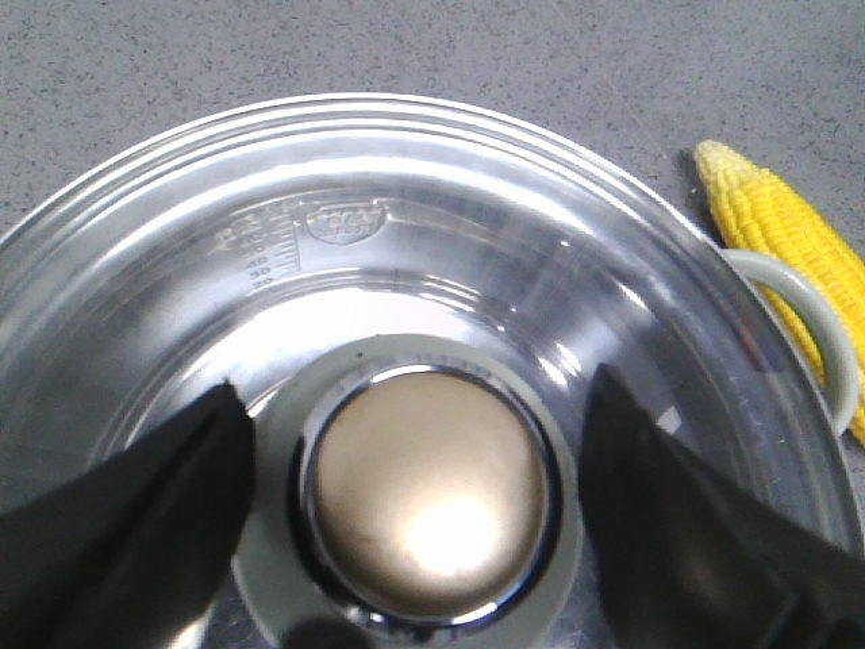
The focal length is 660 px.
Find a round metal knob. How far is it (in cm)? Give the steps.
Position in the image: (430, 490)
Edges: (414, 617), (444, 372)
Apparent size = √((444 − 414)² + (617 − 372)²) = 247 px
Actual size ≈ 3.8 cm
Distance from the camera = focal length × actual size / apparent size = 660 × 3.8 / 247 = 10.2 cm
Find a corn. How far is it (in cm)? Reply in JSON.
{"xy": [761, 215], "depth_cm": 33.4}
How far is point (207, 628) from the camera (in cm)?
10.0
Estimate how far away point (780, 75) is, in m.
0.422
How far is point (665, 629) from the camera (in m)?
0.086
